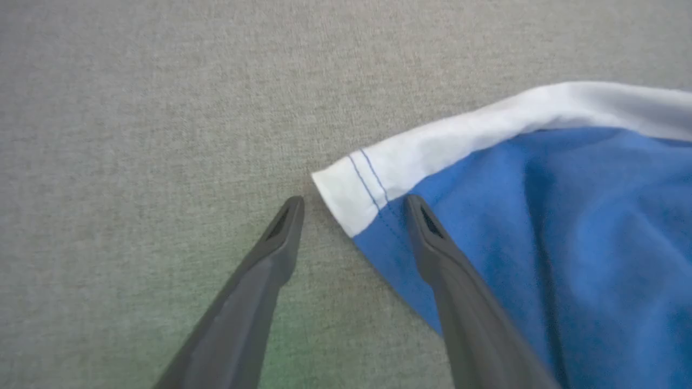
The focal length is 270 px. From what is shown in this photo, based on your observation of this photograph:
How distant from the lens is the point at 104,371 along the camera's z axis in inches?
3.96

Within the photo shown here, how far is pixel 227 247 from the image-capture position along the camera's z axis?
0.114m

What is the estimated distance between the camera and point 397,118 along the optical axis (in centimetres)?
13.5

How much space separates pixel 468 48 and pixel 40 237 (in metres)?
0.235

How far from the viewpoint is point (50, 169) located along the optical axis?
121mm

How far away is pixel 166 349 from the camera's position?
0.103 meters

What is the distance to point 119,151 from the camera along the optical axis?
0.124 meters

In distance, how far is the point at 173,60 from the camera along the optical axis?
0.140 meters

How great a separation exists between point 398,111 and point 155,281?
0.440 ft

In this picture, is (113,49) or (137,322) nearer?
(137,322)

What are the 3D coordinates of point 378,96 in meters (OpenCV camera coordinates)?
(0.019, -0.046, 0.139)

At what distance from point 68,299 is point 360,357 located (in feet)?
0.407

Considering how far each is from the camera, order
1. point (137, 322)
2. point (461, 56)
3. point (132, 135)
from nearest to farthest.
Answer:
point (137, 322), point (132, 135), point (461, 56)

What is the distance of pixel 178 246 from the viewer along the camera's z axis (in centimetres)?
11.4

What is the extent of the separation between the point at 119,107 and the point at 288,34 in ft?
0.308

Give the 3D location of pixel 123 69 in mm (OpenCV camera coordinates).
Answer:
(-114, -60, 136)

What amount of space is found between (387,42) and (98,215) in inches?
6.54

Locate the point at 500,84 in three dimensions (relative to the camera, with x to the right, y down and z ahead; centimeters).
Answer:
(8.8, -5.6, 14.6)

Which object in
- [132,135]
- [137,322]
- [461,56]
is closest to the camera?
[137,322]

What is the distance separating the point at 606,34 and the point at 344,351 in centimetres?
24.9

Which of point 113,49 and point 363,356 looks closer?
point 363,356

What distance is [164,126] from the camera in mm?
128

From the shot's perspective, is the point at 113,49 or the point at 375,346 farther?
the point at 113,49
